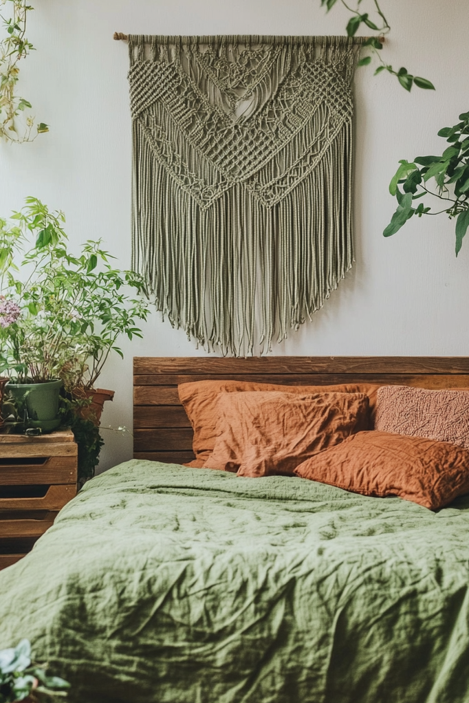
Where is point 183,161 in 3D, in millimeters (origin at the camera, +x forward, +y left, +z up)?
(2993, 192, 708)

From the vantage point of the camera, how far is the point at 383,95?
3036 mm

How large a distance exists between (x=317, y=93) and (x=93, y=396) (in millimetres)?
1391

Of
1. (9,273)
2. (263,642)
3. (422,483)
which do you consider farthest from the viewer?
(9,273)

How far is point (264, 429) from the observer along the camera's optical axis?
8.58 feet

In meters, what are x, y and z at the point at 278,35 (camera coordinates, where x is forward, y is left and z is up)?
(2.98, -0.16, 1.17)

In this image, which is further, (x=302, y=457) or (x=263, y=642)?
(x=302, y=457)

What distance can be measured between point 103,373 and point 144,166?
0.80 m

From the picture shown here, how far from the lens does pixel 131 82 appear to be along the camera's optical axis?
2967mm

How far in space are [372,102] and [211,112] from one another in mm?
615

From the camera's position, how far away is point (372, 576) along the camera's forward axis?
5.41 feet

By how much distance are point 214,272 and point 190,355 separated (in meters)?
0.33

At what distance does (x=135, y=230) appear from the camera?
302 centimetres

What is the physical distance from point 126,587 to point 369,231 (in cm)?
187

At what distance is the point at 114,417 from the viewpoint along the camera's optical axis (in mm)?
3079

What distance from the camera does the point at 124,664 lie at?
1589 millimetres

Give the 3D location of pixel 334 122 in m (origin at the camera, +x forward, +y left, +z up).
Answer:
(2.99, -0.37, 0.85)

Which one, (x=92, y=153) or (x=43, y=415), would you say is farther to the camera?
(x=92, y=153)

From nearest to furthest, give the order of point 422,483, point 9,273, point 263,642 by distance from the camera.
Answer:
point 263,642 → point 422,483 → point 9,273

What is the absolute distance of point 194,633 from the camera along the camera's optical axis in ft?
5.27

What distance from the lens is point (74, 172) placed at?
3012 millimetres

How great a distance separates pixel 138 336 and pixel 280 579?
5.15 feet
